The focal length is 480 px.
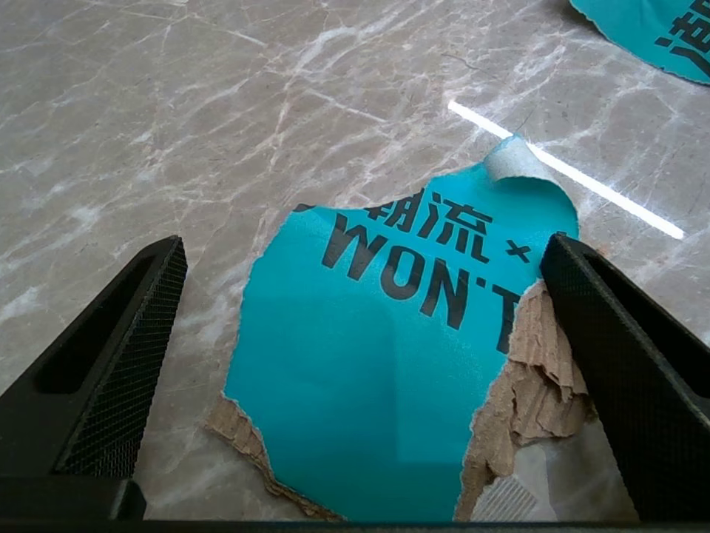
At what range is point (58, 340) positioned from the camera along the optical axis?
79mm

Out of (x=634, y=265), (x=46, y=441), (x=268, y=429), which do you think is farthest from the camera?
(x=634, y=265)

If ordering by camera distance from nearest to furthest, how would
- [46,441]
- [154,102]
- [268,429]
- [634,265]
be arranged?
[46,441], [268,429], [634,265], [154,102]

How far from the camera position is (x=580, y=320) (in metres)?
0.10

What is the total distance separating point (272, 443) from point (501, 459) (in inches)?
1.85

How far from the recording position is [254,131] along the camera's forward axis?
0.16 meters

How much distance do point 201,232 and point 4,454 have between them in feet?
0.28

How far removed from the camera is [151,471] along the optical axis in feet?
0.34

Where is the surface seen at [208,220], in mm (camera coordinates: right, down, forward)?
(-44, -14, 140)

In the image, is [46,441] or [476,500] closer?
[46,441]

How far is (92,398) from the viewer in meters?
0.07

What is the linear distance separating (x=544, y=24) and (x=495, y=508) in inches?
6.46

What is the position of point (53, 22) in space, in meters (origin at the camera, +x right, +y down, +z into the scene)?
(-0.128, -0.104, 0.195)

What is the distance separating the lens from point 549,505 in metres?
0.10

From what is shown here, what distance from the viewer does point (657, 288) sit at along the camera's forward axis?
0.406ft

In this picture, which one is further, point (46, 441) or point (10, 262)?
point (10, 262)

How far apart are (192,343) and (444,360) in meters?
0.06

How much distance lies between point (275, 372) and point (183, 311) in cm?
3.8

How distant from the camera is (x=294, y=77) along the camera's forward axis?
6.70 inches

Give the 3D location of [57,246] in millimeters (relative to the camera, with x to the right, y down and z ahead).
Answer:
(-89, -6, 136)

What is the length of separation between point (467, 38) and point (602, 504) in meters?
0.15

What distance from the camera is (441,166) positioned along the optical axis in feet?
0.48
